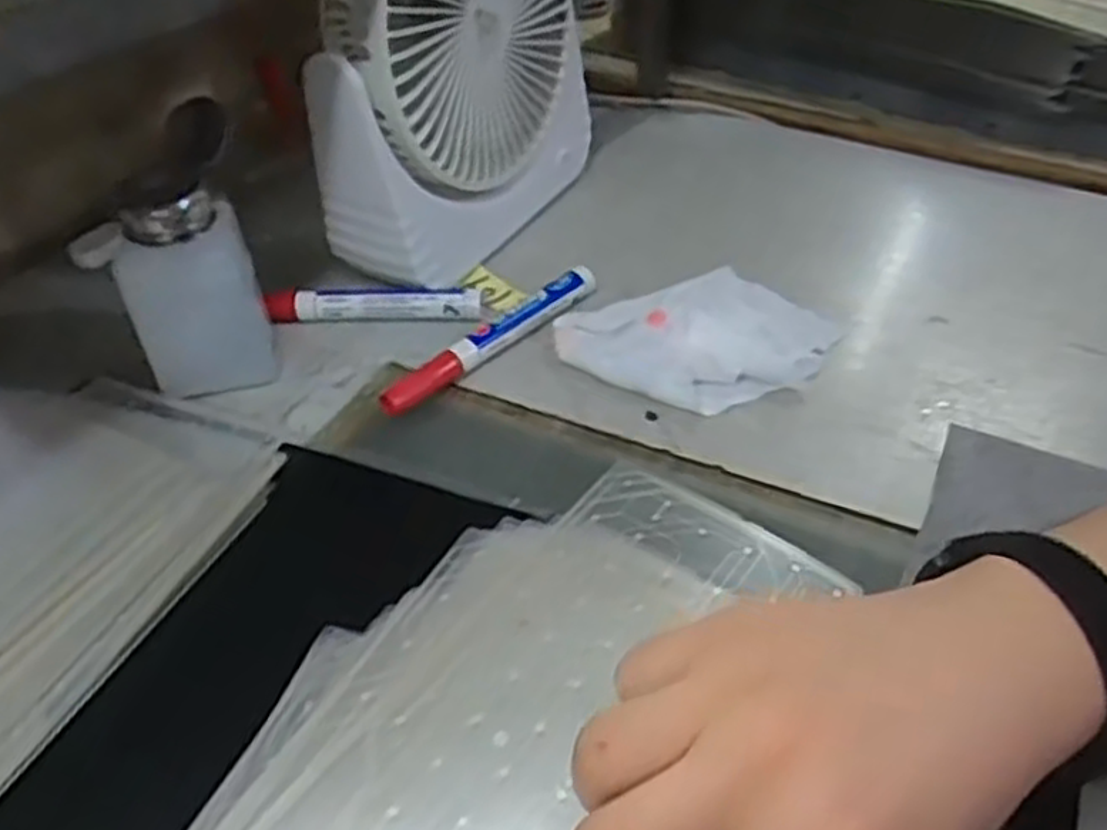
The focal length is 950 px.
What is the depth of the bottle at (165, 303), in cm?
45.2
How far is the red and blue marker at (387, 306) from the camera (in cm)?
51.3
